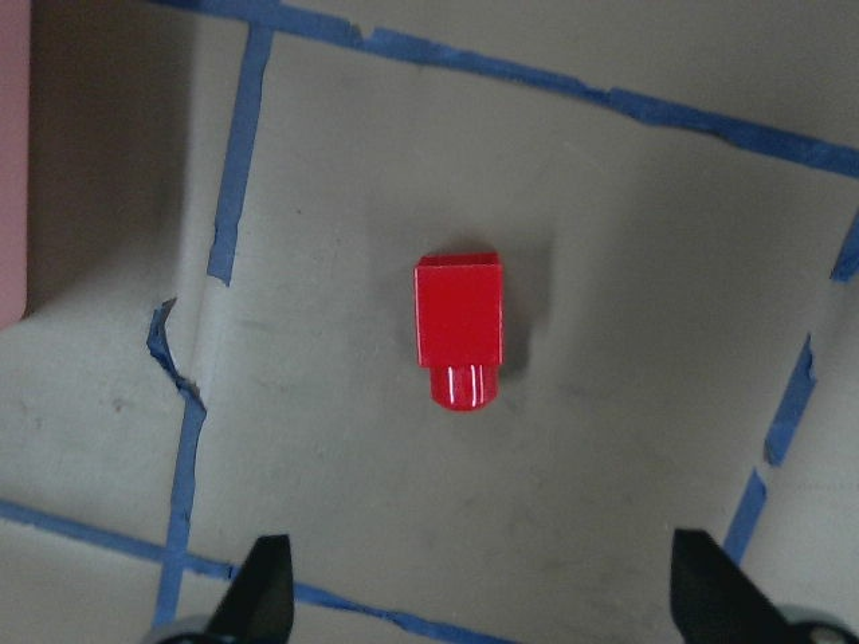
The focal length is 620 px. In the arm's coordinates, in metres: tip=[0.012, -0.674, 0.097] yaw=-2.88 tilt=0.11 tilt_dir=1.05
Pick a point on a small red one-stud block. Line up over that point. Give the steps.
Small red one-stud block: pixel (461, 330)
Going straight down, the gripper lands at: (481, 419)
Offset right in the image ≈ -0.007 m
Offset up in the image ≈ 0.044 m
Image right, in the arm's axes = (cos(yaw), sin(yaw)) = (cos(-2.88), sin(-2.88)) = (-0.966, -0.259)
Image up, in the arm's axes = (-sin(yaw), cos(yaw)) = (0.259, -0.966)
Move = offset right * image right + offset up * image up = -0.007 * (-0.966, -0.259) + 0.044 * (0.259, -0.966) = (0.018, -0.041) m
Goal = tip + move = (0.012, -0.674) + (0.018, -0.041) = (0.030, -0.715) m
Length of the move = sqrt(0.018^2 + (-0.041)^2) = 0.045 m
Already lined up (within 0.02 m)? 0.045 >= 0.02, so no
